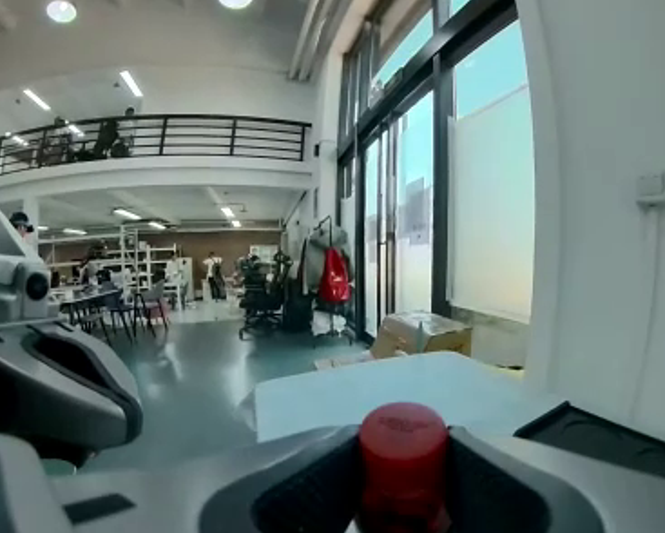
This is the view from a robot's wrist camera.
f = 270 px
If I'm looking through this camera, how far away is pixel 497,209? Measure in feet. Answer: 4.4 ft
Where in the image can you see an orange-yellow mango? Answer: I can't tell, because I don't see any orange-yellow mango.
Give the pixel coordinates of any box. Answer: 624,448
What distance separates pixel 423,118 from the camera? Measure in feet. Answer: 6.9 ft
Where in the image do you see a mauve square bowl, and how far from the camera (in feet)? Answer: I can't see the mauve square bowl here.
